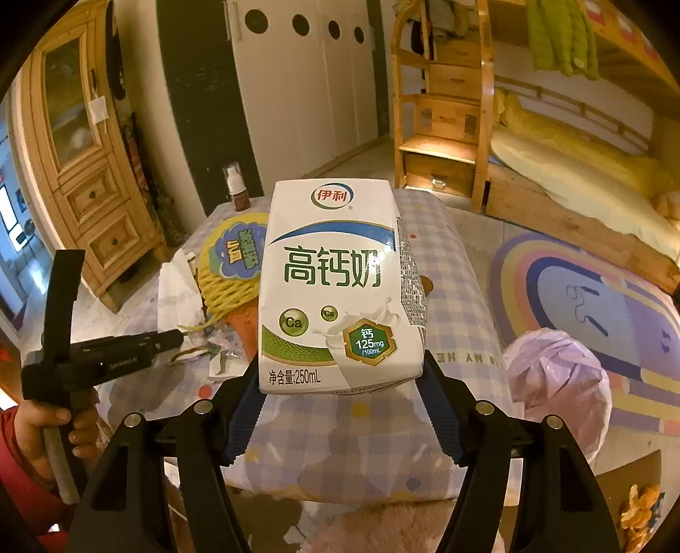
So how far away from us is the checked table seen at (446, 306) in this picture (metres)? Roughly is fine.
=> 0.25 m.
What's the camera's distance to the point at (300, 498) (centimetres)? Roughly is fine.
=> 14 cm.
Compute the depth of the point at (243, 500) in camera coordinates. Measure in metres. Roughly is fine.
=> 0.15 m.
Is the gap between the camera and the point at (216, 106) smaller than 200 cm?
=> Yes.
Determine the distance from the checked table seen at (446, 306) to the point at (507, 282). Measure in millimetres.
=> 769 mm.
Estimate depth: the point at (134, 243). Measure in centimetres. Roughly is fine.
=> 92 cm.
